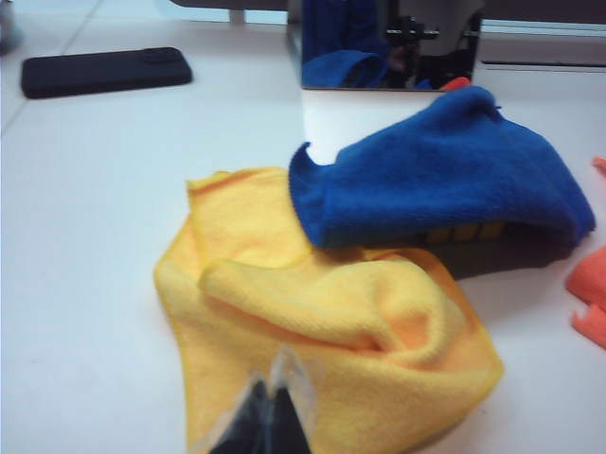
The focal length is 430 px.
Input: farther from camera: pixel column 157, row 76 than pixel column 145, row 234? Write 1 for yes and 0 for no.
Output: 1
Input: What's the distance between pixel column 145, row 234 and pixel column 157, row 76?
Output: About 23.4cm.
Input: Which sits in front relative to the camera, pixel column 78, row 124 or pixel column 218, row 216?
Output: Pixel column 218, row 216.
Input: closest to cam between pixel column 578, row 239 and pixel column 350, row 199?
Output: Pixel column 350, row 199.
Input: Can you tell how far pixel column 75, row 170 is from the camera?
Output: About 33.2cm.
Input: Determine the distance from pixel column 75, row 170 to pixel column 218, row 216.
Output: About 14.5cm.
